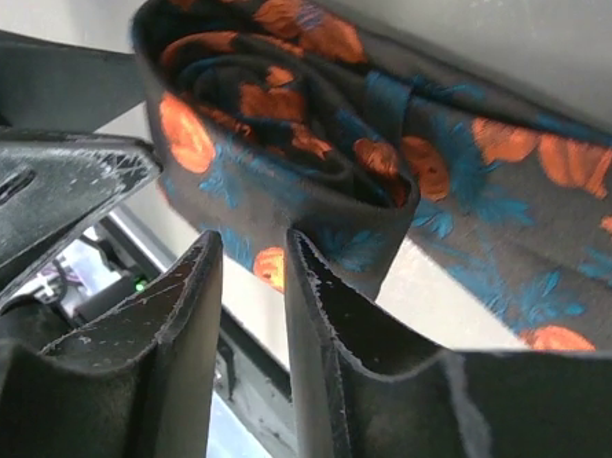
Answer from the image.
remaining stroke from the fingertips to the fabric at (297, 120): 27 millimetres
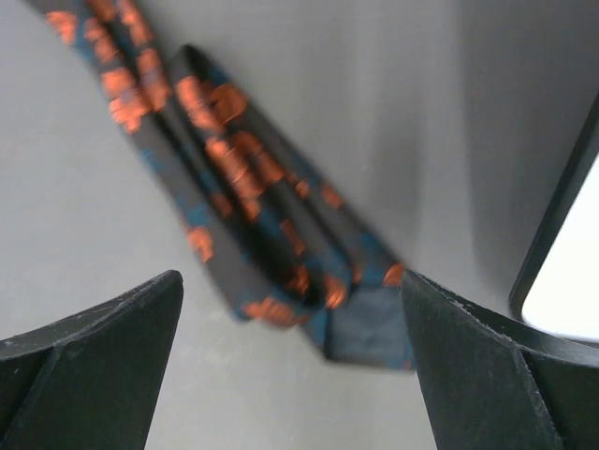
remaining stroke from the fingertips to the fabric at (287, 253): 42 millimetres
